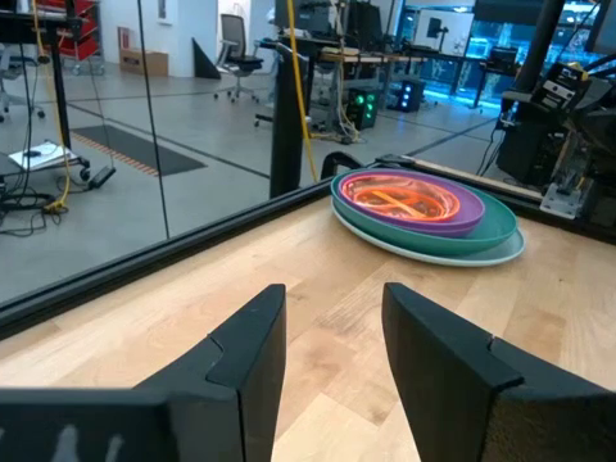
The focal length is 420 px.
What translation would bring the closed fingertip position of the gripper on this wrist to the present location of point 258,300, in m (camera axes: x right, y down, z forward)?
(-0.017, -0.005, -0.017)

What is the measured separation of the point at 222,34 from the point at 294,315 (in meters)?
6.074

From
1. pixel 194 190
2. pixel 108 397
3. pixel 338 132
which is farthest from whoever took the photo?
pixel 338 132

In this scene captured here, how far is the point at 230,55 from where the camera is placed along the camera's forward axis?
5633 millimetres

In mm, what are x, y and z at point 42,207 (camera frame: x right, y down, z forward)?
(-1584, -142, 2410)

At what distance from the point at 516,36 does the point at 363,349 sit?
16.562ft

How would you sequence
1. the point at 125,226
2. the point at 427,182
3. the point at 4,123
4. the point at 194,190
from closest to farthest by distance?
the point at 427,182, the point at 125,226, the point at 194,190, the point at 4,123

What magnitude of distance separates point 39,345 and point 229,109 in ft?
17.982

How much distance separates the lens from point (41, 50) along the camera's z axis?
8.010 feet

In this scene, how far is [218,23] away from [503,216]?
657.5 cm

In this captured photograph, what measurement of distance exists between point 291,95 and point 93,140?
2.743m

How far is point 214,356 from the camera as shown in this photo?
0.065 m

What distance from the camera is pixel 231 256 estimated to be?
18.22 inches

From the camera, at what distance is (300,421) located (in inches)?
10.98

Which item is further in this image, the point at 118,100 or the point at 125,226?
the point at 118,100

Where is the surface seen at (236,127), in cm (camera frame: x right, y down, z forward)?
(-83.0, -119.6, 480.1)

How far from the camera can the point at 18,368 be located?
285 mm

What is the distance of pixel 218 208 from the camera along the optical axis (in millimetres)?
2745

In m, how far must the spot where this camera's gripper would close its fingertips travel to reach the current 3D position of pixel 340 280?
0.338

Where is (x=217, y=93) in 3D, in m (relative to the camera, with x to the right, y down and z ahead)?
(-1.325, -2.011, 6.029)

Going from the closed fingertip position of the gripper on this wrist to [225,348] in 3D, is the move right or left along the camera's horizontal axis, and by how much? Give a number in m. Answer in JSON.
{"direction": "left", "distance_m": 0.020}

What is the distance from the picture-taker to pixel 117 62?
6413 millimetres

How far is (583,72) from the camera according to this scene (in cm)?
50.5

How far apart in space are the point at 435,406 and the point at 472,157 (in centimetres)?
458.8

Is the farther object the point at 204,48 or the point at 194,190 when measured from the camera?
the point at 204,48

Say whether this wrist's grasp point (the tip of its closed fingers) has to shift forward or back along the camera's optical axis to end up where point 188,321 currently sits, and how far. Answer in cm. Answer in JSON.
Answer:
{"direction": "forward", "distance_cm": 24.6}

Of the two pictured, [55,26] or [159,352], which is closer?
[159,352]
